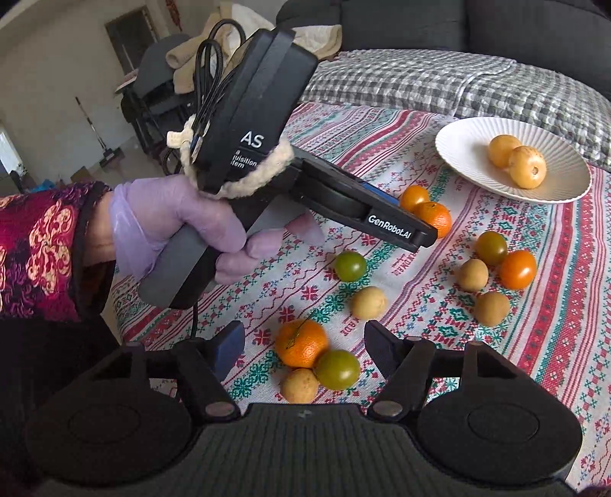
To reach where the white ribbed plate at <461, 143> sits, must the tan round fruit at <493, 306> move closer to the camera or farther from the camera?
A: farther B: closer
A
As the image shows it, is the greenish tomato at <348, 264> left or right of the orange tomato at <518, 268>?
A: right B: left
B
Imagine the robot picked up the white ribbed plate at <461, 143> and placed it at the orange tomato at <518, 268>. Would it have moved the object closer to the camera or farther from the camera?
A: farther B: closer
B
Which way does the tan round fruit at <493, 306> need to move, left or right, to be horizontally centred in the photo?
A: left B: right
A
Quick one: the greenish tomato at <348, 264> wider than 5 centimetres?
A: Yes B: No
B
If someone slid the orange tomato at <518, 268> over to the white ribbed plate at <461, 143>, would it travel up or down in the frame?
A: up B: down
A
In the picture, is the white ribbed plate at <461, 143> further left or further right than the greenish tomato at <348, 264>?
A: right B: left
A
